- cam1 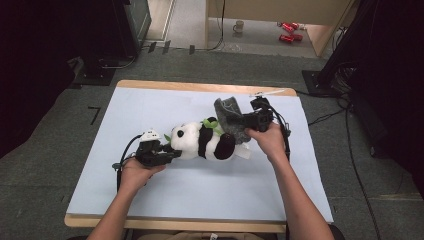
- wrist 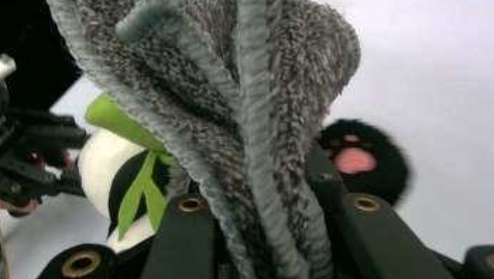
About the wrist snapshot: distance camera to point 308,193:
7.4 centimetres
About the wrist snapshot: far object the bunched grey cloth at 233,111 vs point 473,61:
point 473,61
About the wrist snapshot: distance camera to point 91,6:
7.9 centimetres
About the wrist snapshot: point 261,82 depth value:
6.7 centimetres
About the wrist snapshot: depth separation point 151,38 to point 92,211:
26.3 centimetres
